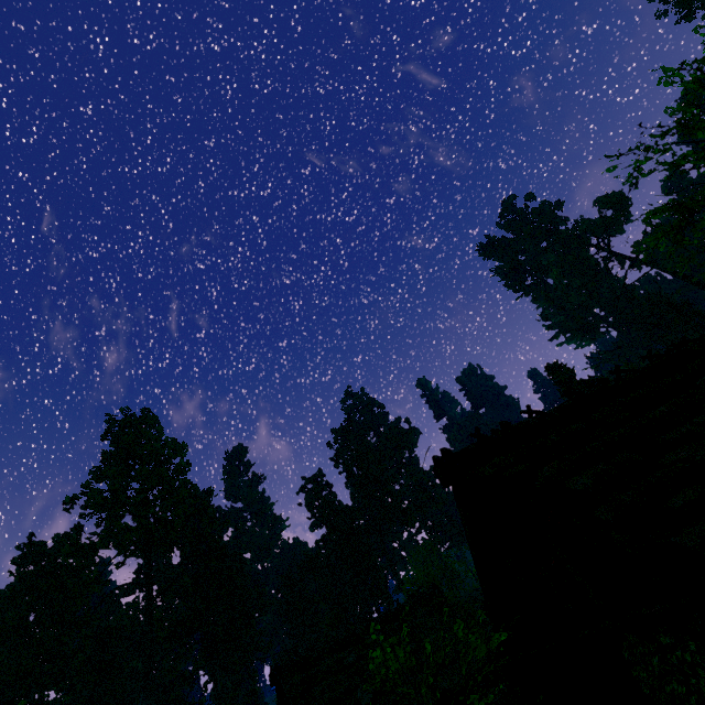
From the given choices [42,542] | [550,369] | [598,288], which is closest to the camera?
[550,369]

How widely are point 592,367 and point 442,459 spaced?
8415 cm

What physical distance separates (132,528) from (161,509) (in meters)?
4.60

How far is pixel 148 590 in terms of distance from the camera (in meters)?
46.5

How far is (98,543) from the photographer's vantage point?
44875mm

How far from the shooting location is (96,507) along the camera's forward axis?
154ft

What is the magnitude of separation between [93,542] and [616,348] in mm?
96255

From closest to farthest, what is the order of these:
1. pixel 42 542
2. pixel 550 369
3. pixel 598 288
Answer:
pixel 550 369 → pixel 42 542 → pixel 598 288

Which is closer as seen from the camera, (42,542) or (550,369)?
(550,369)

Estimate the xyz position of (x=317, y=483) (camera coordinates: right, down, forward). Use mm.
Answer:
(-6577, 24742, 66812)

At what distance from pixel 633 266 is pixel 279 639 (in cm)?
10011

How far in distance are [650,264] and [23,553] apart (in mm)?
107080

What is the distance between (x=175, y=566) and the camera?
211 ft

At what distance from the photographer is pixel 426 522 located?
237 feet

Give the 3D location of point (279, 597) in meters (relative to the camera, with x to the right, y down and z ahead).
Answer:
(-15.48, 51.80, 74.50)

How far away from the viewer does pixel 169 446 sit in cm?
5819

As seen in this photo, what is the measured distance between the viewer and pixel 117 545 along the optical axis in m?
42.9

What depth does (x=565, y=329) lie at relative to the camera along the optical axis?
251ft

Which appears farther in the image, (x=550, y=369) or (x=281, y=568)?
(x=281, y=568)

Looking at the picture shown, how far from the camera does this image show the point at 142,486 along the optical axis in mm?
52281

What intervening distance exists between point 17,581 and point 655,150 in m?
76.6

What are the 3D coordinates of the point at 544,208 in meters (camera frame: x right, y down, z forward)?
(41.72, -31.20, 76.50)
